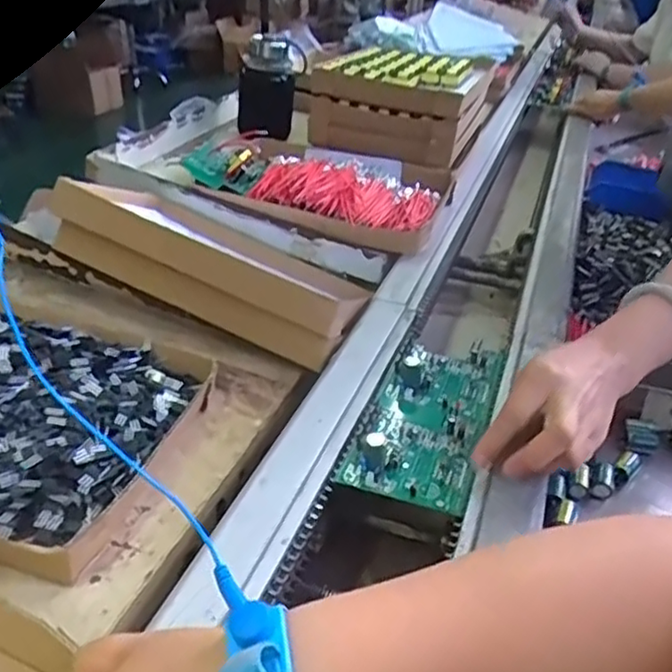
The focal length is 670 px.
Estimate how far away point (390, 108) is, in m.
1.000
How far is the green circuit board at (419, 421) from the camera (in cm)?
55.5
